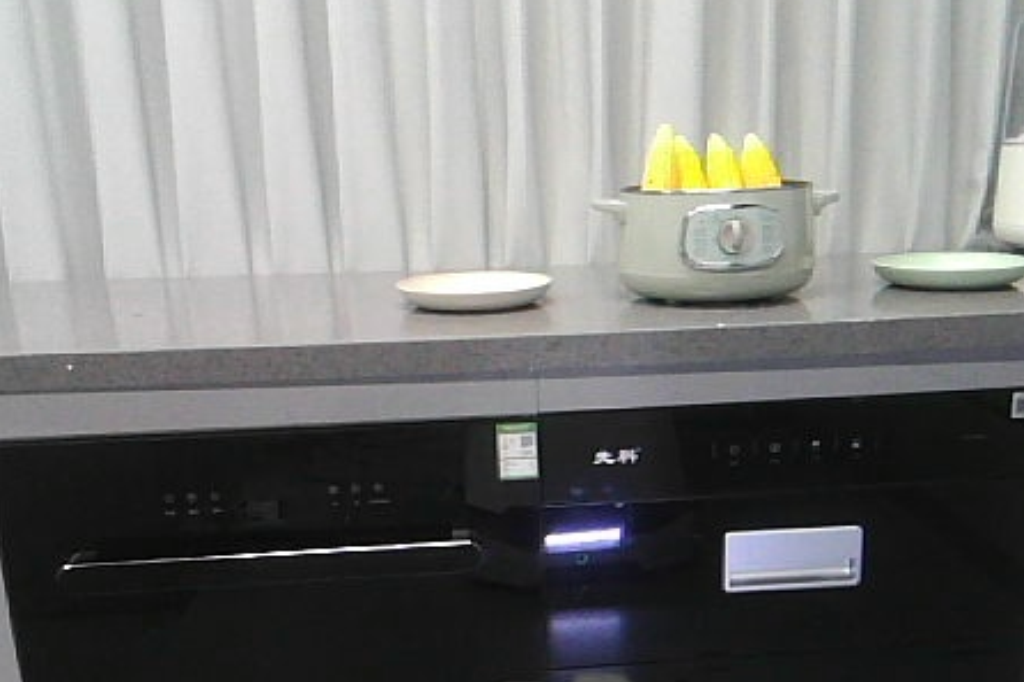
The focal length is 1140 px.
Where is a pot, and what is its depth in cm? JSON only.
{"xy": [692, 244], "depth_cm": 131.3}
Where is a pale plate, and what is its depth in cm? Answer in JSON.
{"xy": [487, 295], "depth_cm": 134.3}
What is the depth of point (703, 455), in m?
1.287
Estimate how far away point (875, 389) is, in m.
1.280
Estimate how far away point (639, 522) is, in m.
1.304
